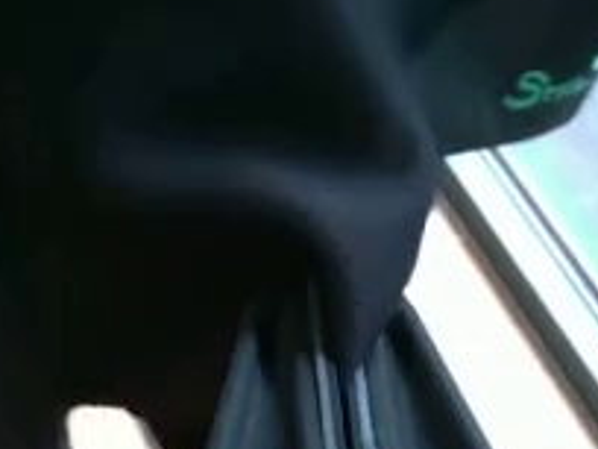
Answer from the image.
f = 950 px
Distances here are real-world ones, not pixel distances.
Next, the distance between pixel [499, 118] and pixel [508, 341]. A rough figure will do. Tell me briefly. 79cm
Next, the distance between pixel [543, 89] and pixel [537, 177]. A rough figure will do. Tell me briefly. 90cm
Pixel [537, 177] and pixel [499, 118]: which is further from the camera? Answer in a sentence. Pixel [537, 177] is further away.
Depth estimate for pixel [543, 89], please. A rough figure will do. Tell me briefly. 75cm from the camera.
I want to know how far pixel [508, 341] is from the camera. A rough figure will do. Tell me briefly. Roughly 149cm from the viewpoint.
